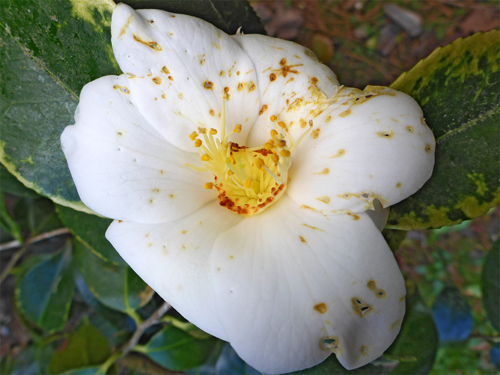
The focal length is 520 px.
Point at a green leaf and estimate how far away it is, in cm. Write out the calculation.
Pixel: (47, 293)
Opposite edges: (41, 327), (55, 254)
Size in pixels = √((55 - 41)² + (327 - 254)²) = 74 px
Physical size ≈ 2.5 cm
Depth = focal length · physical size / size in pixels = 520 · 2.5 / 74 = 17.6 cm
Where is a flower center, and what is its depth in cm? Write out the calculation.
Pixel: (245, 167)
Opposite edges: (194, 146), (287, 179)
Size in pixels = √((287 - 194)² + (179 - 146)²) = 99 px
Physical size ≈ 2.3 cm
Depth = focal length · physical size / size in pixels = 520 · 2.3 / 99 = 12.1 cm
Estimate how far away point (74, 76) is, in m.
0.124
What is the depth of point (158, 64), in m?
0.112
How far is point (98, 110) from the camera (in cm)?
11.3
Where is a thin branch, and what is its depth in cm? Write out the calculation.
Pixel: (145, 327)
Opposite edges: (121, 355), (168, 303)
Size in pixels = √((168 - 121)² + (355 - 303)²) = 70 px
Physical size ≈ 2.2 cm
Depth = focal length · physical size / size in pixels = 520 · 2.2 / 70 = 16.3 cm
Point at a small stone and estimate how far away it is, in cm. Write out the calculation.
Pixel: (405, 19)
Opposite edges: (385, 5), (421, 31)
Size in pixels = √((421 - 385)² + (31 - 5)²) = 44 px
Physical size ≈ 2.2 cm
Depth = focal length · physical size / size in pixels = 520 · 2.2 / 44 = 26.0 cm
